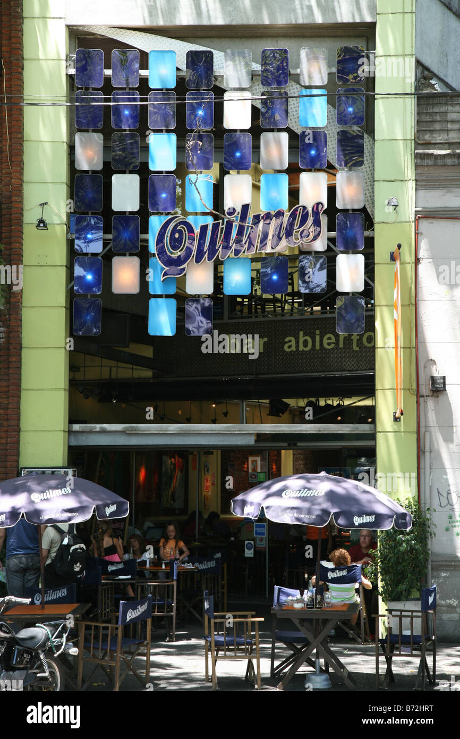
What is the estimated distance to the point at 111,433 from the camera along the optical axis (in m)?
12.9

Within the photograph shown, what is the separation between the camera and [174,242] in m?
12.7

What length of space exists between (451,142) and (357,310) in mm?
2966

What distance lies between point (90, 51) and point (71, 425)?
597cm

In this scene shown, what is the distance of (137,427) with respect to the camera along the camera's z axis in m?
12.8

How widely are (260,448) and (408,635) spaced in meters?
6.74

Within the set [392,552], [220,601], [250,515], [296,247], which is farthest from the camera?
[296,247]

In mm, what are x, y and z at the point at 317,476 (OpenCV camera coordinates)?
(984, 1205, 9000)

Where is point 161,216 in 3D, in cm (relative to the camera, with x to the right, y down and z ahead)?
(-109, -243, 1269)

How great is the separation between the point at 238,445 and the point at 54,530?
3.63 m

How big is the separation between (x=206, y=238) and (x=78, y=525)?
6.61 meters

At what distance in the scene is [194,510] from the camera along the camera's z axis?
17.0 m

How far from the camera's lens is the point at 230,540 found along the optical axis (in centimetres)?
1633

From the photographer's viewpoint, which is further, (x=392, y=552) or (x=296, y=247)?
(x=296, y=247)

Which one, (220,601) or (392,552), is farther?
(220,601)

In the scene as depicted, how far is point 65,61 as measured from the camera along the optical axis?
513 inches

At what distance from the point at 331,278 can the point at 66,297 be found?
18.0 feet

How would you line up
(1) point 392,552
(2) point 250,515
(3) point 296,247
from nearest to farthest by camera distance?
(2) point 250,515
(1) point 392,552
(3) point 296,247

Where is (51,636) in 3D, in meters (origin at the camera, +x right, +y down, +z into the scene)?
(-1.84, 2.75, 8.22)

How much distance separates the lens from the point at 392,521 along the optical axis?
8.42 metres

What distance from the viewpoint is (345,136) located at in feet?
41.4

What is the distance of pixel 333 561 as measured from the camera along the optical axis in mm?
10984
